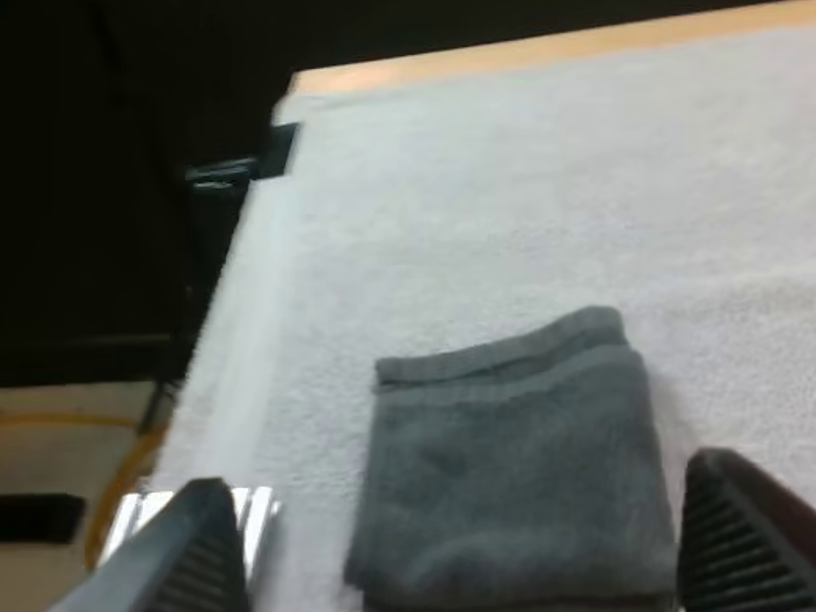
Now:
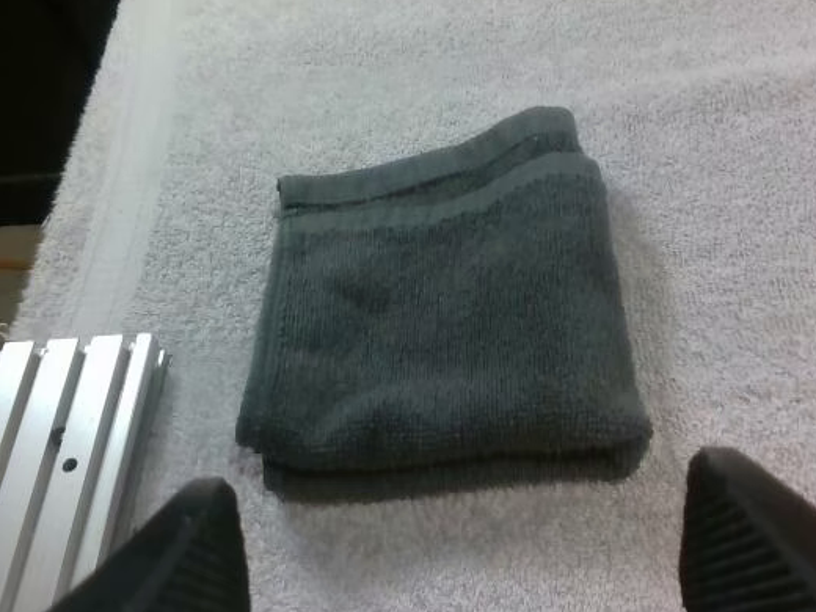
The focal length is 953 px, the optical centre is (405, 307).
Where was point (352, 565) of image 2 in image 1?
out of view
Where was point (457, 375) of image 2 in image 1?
[524, 529]
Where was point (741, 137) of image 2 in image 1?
[763, 333]
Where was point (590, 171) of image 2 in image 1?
[635, 361]
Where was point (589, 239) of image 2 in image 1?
[634, 417]
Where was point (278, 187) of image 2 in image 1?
[376, 367]
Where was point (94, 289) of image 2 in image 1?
[222, 449]
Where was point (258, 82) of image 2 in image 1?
[358, 277]
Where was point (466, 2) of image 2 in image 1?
[531, 214]
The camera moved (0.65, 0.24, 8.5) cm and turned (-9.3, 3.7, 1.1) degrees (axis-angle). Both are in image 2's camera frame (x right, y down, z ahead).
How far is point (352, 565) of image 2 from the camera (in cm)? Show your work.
In image 1: out of view, so can't triangulate
Estimated depth ≈ 33.2 cm
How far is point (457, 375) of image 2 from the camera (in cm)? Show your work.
In image 1: (524, 529)
Lens distortion: small
Without the rotation = (524, 529) rotated by (9.3, -3.7, -1.1) degrees = (462, 368)
Parallax in y = 368 - 375 = -7 px, too small to triangulate
Estimated depth ≈ 34.2 cm
